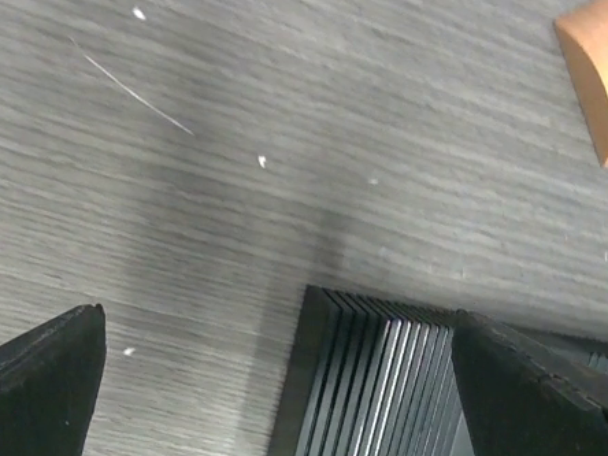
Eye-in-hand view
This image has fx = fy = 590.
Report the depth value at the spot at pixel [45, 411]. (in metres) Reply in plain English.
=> I'd say 0.11 m.
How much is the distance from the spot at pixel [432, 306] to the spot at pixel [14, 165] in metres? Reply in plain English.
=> Just about 0.14 m.
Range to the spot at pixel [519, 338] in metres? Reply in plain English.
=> 0.12 m.
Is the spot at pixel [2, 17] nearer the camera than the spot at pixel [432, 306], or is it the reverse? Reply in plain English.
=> The spot at pixel [2, 17], I think.
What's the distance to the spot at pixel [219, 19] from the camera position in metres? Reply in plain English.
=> Estimated at 0.18 m.
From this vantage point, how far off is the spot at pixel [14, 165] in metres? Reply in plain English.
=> 0.17 m, roughly.
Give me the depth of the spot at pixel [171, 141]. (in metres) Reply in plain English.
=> 0.18 m or so.
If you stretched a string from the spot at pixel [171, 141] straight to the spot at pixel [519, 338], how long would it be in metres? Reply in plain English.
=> roughly 0.11 m
